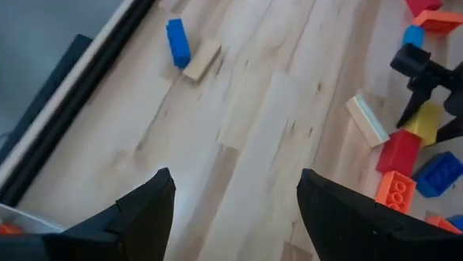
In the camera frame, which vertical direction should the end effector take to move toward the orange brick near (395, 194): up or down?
down
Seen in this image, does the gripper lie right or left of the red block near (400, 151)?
left
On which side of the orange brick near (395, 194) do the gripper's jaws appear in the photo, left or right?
left
